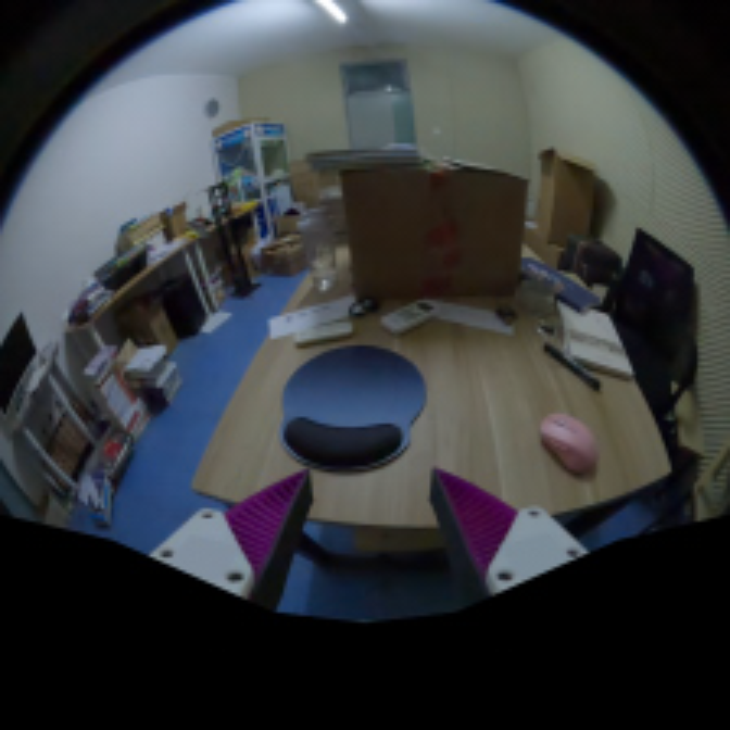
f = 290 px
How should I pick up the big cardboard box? Support it from both sides or underneath, keeping it level in case there are things on top or inside.
What is the depth value of the surface at column 272, row 356? Answer in mm. 555 millimetres
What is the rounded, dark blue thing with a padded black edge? It is a mouse pad with a wrist rest.
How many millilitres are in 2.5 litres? There are 2,500 millilitres in 2.5 litres.
How far is the pink mouse at column 571, row 444 located from the dark mouse mat at column 347, row 405? Answer in mm. 337 millimetres
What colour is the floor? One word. Blue
